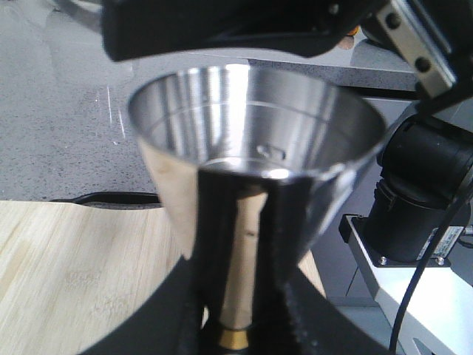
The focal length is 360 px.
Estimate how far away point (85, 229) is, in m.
0.26
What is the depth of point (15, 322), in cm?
19.5
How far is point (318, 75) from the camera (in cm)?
75.1
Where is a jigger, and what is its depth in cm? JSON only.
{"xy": [256, 153], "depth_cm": 12.7}
